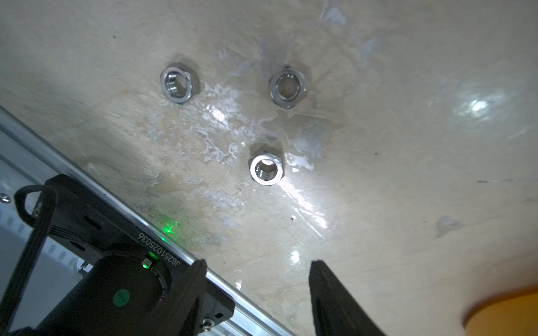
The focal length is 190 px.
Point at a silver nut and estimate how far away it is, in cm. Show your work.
Location: (286, 82)
Opposite edges: (275, 73), (299, 101)
Apparent size = √((299 − 275)² + (101 − 73)²) = 37 px
Actual size ≈ 1.9 cm
Depth = focal length × actual size ÷ apparent size = 190 × 1.9 ÷ 37 = 9.8 cm
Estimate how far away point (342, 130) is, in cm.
10.9
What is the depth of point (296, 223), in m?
0.14
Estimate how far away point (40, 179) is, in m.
0.16
